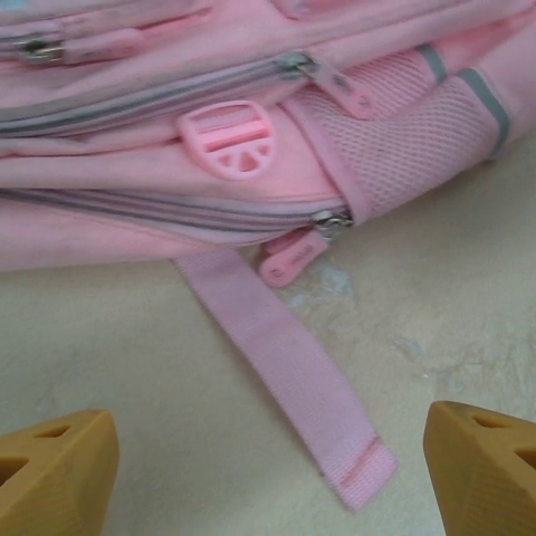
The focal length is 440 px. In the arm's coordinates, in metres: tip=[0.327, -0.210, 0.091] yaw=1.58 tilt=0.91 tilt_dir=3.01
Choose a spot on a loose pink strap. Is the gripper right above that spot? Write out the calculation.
Loose pink strap: pixel (285, 363)
Spot straight below the gripper: (230, 442)
Error right in the picture ≈ 0.020 m
Error up in the picture ≈ 0.030 m
Picture right, in the arm's axes = (cos(yaw), sin(yaw)) = (cos(1.58), sin(1.58)) = (-0.009, 1.000)
Picture up, in the arm's axes = (-sin(yaw), cos(yaw)) = (-1.000, -0.009)
Move = error right × picture right + error up × picture up = 0.020 × (-0.009, 1.000) + 0.030 × (-1.000, -0.009) = (-0.030, 0.020) m
New position = tip + move = (0.327, -0.210) + (-0.030, 0.020) = (0.297, -0.190) m
Length of the move = √((-0.030)² + 0.020²) = 0.036 m
Lined up (within 0.02 m)? 0.036 ≥ 0.02, so no
